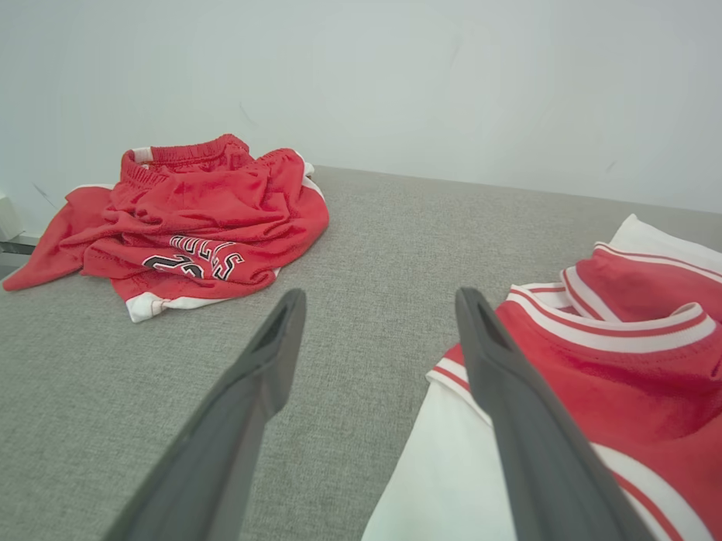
I'm trying to tell which is farther from the camera, the jersey at (654,367) or the shorts at (190,224).
the shorts
How distant is the shorts at (190,224) from the jersey at (654,367)? I need it in m.
0.29 metres
Can you tell how far the surface at (15,82) is from the camera? I need it in m.
0.63 metres
Say how far the surface at (15,82) is from the surface at (524,375). I need it in m.
0.89 metres
Figure out whether the surface at (524,375) or the surface at (38,152) is nearer the camera.
the surface at (524,375)
Could you estimate how far the surface at (194,363) is from the camera? I need it in m.
0.20 metres
camera-to-surface at (387,264) minus camera-to-surface at (616,319)? I need it in m.
0.07 metres
